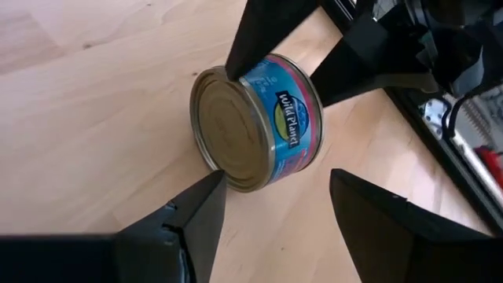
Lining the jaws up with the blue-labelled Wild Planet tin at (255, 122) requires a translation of 0.8 cm left and 1.8 cm up.
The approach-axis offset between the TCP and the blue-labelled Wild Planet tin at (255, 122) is 3.3 cm.
